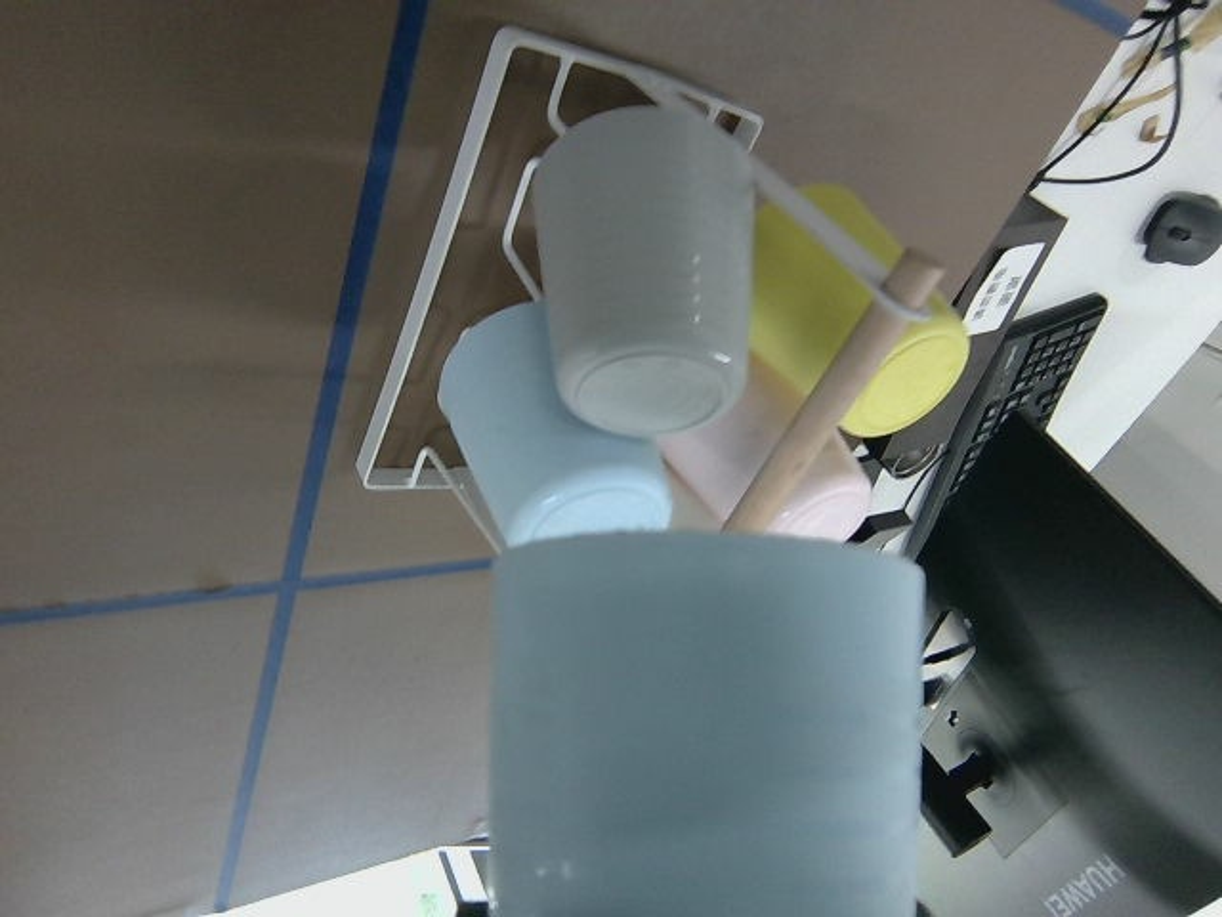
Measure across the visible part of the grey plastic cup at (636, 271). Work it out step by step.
Actual size ≈ 6.7 cm
Edges: (541, 271), (751, 271)
Apparent size = 751 − 541 = 210 px
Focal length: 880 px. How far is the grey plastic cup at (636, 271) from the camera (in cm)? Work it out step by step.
Depth = focal length × actual size / apparent size = 880 × 6.7 / 210 = 28.1 cm
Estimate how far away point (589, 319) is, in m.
0.26
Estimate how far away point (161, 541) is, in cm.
42.2
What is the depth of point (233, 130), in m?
0.31
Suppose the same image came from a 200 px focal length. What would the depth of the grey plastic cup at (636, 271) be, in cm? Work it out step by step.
Depth = focal length × actual size / apparent size = 200 × 6.7 / 210 = 6.4 cm
